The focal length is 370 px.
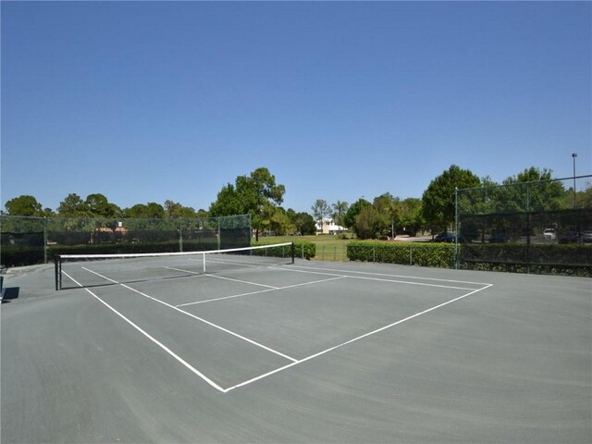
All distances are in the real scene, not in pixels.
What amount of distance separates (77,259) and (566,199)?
30669 mm

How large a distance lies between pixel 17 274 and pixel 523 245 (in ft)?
82.4

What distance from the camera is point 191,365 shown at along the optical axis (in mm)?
5676

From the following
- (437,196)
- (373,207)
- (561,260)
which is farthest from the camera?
(373,207)

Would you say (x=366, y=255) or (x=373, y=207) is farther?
(x=373, y=207)

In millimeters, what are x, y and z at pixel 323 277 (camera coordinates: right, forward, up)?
(1191, 16344, -2443)

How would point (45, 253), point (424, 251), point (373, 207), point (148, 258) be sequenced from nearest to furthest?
point (424, 251) → point (45, 253) → point (148, 258) → point (373, 207)

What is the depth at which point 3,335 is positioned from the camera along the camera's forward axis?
7.66 meters

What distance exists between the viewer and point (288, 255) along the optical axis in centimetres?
2830

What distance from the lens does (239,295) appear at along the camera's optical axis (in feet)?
39.3

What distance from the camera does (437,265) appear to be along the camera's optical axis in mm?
20406

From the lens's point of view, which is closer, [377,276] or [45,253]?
[377,276]

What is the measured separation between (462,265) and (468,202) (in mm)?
3289

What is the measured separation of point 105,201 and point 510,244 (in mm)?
72916

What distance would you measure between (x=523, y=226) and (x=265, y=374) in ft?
52.7

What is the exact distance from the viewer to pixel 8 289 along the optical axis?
1393 cm

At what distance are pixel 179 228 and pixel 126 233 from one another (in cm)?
437

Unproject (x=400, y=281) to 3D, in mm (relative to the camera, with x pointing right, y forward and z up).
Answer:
(4185, 14922, -2378)

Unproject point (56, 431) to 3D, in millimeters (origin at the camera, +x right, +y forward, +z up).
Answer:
(-2460, 3852, -2156)

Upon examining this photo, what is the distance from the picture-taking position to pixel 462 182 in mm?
47375

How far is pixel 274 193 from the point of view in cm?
5056

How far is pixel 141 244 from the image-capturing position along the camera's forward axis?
3114cm

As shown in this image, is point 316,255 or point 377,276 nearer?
point 377,276
